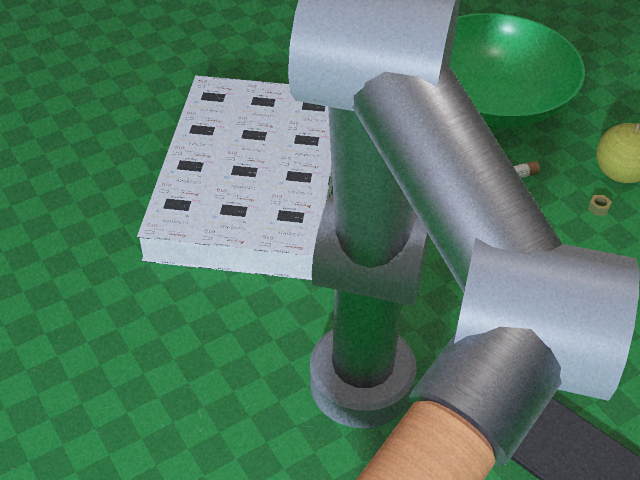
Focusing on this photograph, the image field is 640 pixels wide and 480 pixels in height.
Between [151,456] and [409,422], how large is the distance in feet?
1.287

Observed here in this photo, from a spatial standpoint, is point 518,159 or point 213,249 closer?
point 213,249

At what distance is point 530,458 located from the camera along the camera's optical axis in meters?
0.722

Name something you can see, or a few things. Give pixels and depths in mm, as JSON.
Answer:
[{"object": "bowl", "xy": [514, 68], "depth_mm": 1068}]

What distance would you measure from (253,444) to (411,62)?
1.349 feet

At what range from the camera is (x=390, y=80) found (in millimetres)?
429

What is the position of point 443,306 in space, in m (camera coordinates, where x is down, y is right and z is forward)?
(0.062, 0.114, 0.835)

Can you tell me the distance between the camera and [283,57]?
1.089m

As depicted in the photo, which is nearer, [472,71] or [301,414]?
[301,414]

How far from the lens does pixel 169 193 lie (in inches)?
34.66

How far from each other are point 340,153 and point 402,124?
0.091m

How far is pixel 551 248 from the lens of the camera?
16.16 inches

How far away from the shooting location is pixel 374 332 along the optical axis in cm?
67.7

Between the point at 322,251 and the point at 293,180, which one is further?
the point at 293,180

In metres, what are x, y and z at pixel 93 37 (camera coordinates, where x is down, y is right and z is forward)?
(-0.250, -0.279, 1.111)

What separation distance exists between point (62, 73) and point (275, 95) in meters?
0.269

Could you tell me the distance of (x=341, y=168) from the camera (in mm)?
527

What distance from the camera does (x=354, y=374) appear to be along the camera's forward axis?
0.721 metres
